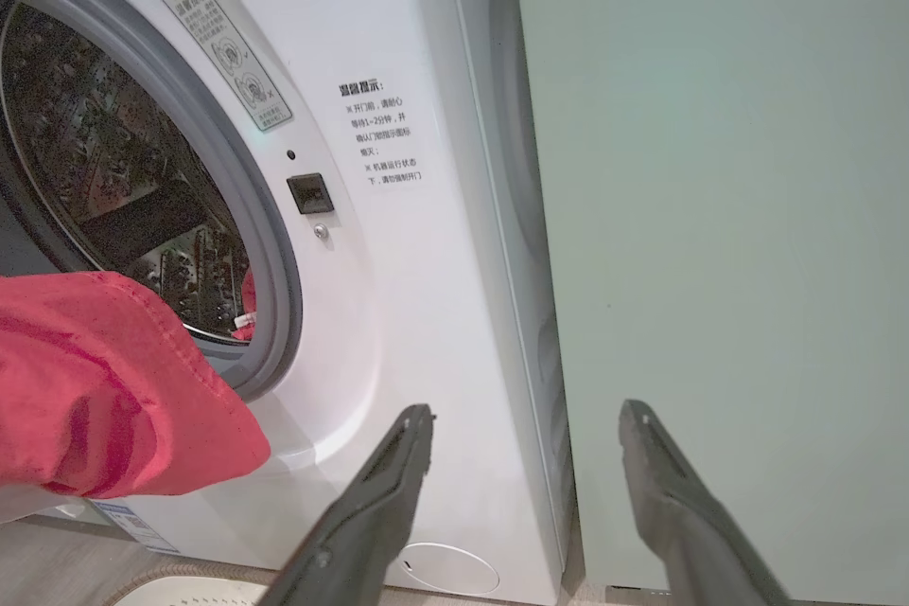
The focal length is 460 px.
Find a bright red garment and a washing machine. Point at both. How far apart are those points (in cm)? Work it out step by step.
Bright red garment: pixel (78, 403), depth ≈ 24.0 cm
Washing machine: pixel (263, 152), depth ≈ 26.0 cm
Offset in the image plane ≈ 16.7 cm
Depth offset = 26.0 − 24.0 = 2.0 cm
Distance = √(offset in the image plane² + depth offset²) = √(16.7² + 2.0²) = 16.8 cm
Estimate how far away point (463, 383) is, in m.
0.32
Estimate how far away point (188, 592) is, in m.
0.49
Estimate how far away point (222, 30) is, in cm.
22.3
